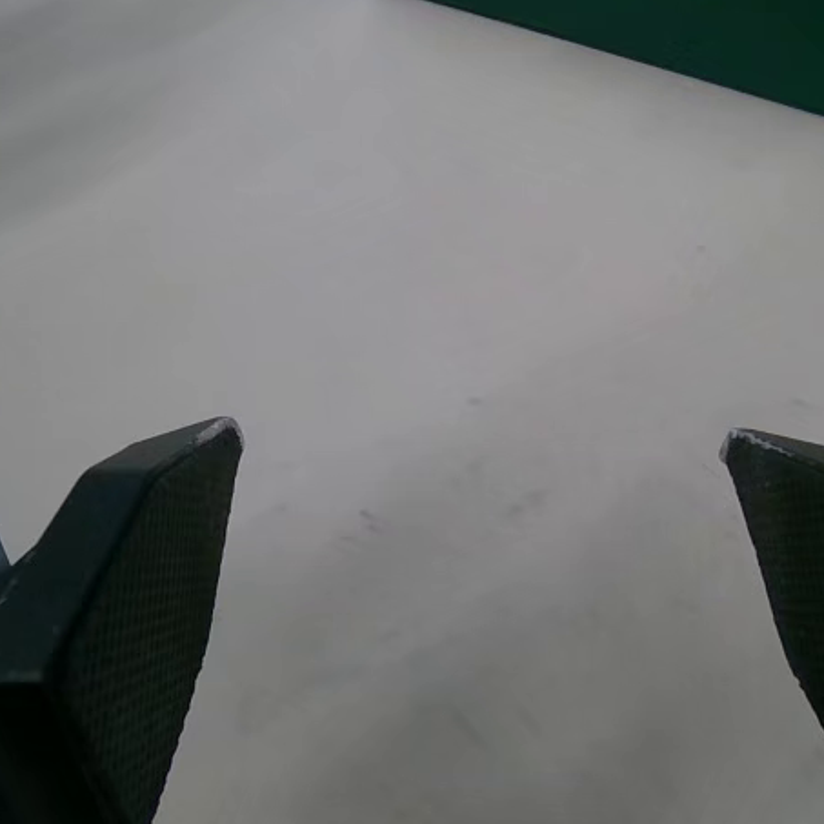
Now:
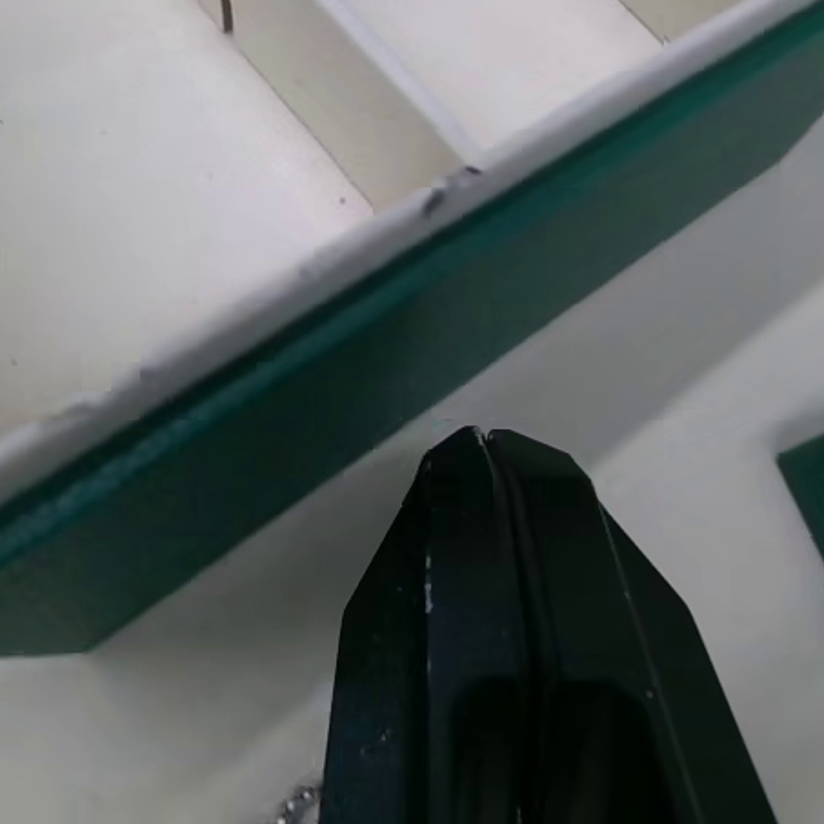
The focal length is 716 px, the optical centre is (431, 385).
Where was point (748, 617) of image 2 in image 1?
out of view
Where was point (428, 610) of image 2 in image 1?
on the gripper
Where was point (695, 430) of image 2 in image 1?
out of view
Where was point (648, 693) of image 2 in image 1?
on the gripper
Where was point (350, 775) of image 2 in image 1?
on the gripper
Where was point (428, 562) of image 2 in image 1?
on the gripper
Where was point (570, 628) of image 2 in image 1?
on the gripper
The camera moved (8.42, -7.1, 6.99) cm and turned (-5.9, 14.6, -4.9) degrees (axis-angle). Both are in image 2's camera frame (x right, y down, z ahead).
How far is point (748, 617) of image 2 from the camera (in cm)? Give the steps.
Match in image 1: out of view, so can't triangulate
Depth ≈ 11.4 cm
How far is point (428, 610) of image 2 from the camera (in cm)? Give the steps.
Match in image 1: it moves with the camera, so can't triangulate
Depth ≈ 6.2 cm
